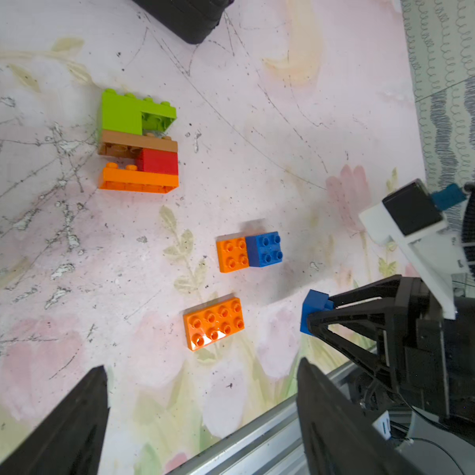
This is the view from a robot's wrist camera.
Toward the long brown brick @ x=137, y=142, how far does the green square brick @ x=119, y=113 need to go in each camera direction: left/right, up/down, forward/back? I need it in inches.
Right: 0.5 in, down: 0.8 in and forward: 0.2 in.
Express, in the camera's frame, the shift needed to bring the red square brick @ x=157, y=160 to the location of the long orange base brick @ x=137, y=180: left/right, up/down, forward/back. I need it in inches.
Left: 0.6 in, down: 0.7 in and back: 0.4 in.
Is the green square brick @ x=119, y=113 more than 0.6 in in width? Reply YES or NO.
YES.
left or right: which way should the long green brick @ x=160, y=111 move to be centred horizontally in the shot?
Right.
